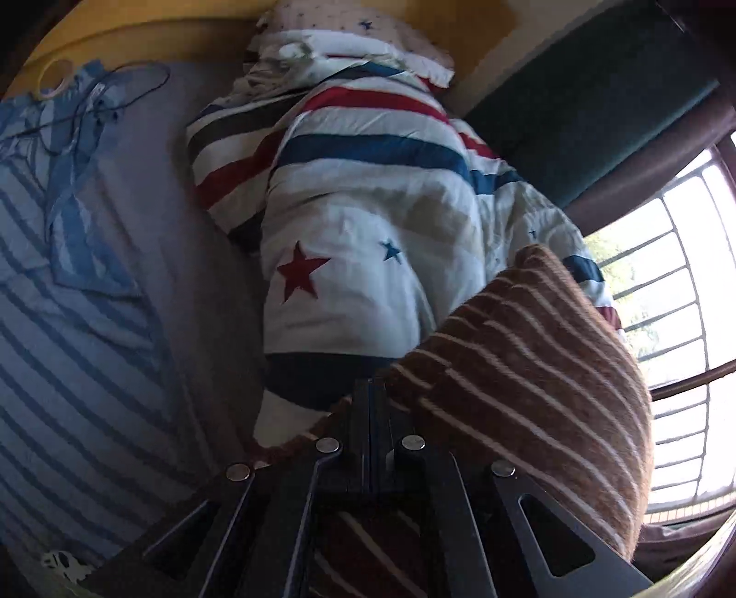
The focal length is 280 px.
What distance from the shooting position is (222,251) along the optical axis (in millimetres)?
272

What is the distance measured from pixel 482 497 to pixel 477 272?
0.676 feet

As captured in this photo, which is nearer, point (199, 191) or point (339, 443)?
point (339, 443)

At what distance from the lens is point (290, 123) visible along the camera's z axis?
223 millimetres

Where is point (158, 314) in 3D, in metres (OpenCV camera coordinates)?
(-0.195, 0.003, 0.217)

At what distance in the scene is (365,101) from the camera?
0.224m

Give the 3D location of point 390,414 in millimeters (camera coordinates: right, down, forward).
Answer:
(10, 39, 101)

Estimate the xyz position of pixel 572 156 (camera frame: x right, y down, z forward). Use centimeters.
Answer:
(48.5, -36.3, 44.6)

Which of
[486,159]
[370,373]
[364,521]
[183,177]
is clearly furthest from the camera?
[486,159]

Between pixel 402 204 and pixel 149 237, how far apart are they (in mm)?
261

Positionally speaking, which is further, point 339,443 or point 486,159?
point 486,159

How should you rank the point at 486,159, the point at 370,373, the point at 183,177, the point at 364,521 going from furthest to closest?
the point at 486,159 > the point at 183,177 > the point at 370,373 > the point at 364,521

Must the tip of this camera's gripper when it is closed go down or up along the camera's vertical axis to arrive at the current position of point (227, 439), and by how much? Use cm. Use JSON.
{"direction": "down", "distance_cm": 8.1}

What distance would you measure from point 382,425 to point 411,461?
0.021m

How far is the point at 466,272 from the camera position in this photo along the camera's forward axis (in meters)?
0.231

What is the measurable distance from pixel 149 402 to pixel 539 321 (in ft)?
0.973

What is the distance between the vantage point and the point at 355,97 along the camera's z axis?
0.730 feet

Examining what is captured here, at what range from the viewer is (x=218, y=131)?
0.235 meters

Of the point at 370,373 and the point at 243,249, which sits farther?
the point at 243,249

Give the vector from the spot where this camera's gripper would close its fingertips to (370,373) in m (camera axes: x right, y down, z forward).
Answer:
(0.005, 0.007, 0.060)

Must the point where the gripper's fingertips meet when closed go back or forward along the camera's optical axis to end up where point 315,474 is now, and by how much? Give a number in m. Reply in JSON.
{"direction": "back", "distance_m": 0.063}

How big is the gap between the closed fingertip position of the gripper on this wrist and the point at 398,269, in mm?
113

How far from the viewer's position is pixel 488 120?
611 mm

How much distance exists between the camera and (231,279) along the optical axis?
27.0 cm

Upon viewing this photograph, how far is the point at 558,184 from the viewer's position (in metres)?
0.506

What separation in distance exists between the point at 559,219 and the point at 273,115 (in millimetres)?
453

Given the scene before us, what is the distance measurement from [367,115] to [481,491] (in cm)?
28.9
